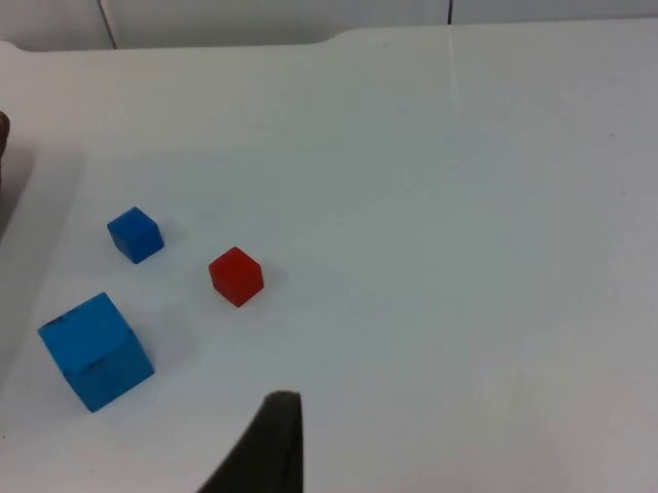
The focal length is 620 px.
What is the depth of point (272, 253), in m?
0.517
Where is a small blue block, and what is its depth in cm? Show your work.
Pixel: (135, 234)
Edge pixels: (122, 213), (150, 255)
Apparent size = √((150 − 122)² + (255 − 213)²) = 50 px
True size ≈ 4.0 cm
Depth = focal length × true size ÷ apparent size = 620 × 4.0 ÷ 50 = 49.6 cm
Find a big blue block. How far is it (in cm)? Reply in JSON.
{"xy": [97, 351], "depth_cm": 40.6}
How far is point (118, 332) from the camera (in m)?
0.415
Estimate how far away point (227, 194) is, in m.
0.566
